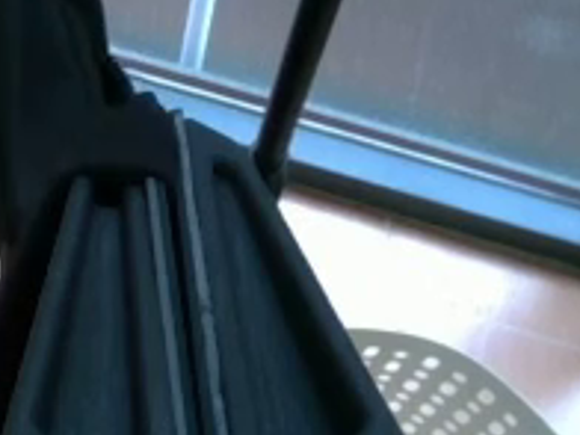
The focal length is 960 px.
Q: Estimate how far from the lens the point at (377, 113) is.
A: 153.6 cm
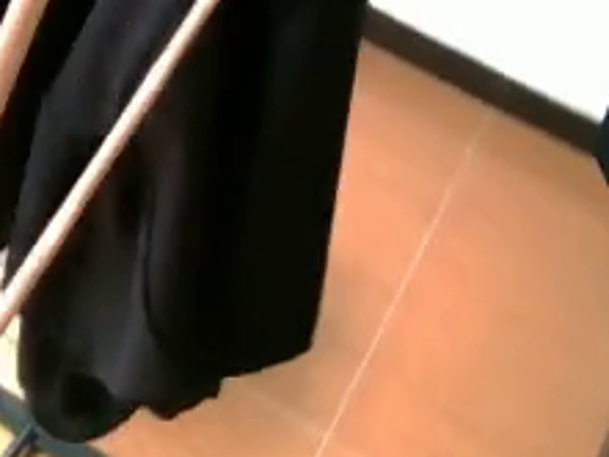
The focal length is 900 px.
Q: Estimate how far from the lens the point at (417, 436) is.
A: 139.7 cm
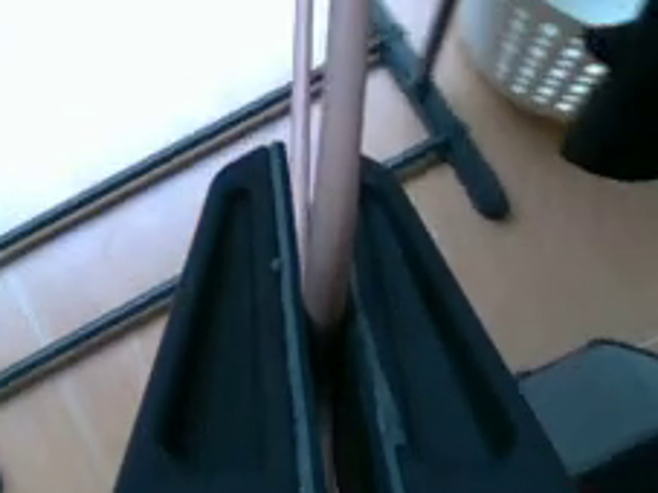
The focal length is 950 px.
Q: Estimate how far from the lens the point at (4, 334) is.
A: 121.2 cm
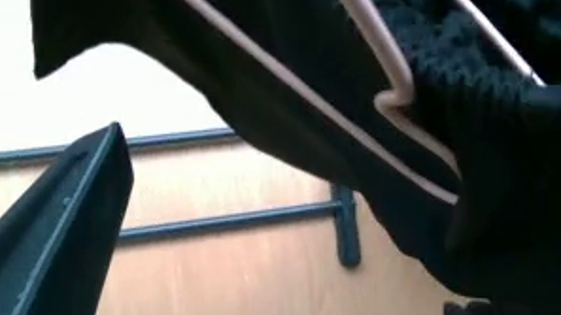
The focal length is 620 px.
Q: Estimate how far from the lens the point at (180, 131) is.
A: 117.6 cm
